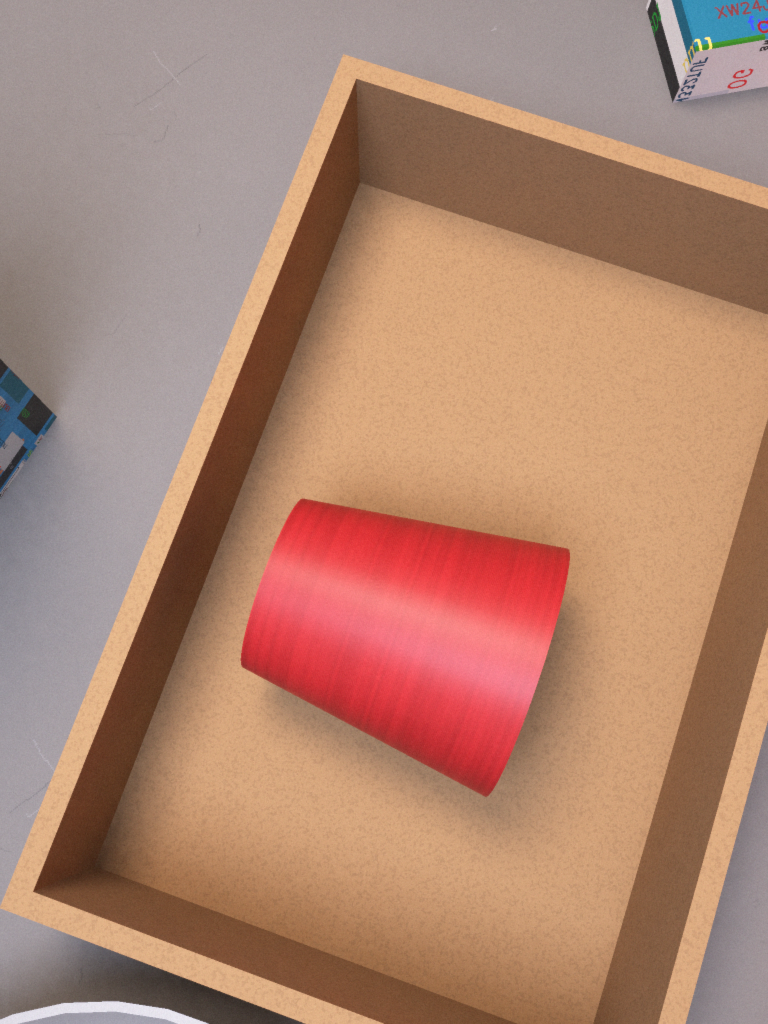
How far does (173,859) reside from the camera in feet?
1.300

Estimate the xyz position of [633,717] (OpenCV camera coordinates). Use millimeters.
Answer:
(92, 76, 408)

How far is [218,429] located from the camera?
14.08 inches

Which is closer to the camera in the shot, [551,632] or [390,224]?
[551,632]

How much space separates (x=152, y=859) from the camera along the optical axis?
15.60 inches

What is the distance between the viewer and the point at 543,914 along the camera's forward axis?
393 millimetres

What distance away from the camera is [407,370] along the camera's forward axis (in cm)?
43.6

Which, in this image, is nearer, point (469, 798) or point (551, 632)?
point (551, 632)

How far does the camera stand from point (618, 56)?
0.469 metres

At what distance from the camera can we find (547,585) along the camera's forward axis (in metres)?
0.338

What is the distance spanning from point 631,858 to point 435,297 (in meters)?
0.227

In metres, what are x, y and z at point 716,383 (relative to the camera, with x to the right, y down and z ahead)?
(0.132, -0.051, 0.435)

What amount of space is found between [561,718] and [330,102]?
0.772 feet

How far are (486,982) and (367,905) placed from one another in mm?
49

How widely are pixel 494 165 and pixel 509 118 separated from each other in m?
0.027

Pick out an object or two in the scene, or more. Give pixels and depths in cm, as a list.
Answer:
- cup (409,631): 33.4 cm

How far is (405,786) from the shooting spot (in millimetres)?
402
